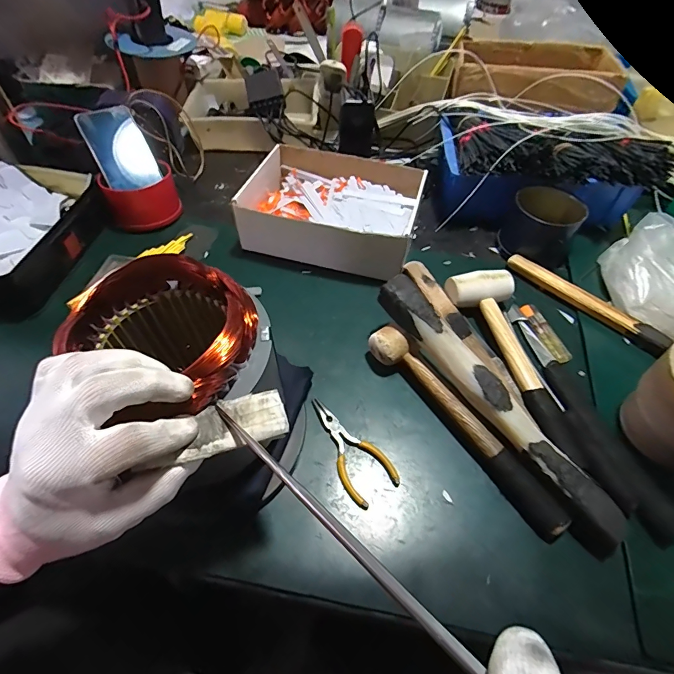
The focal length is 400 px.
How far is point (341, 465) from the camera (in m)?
0.402
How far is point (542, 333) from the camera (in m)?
0.494
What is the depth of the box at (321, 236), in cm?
59.0
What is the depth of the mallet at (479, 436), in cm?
41.2
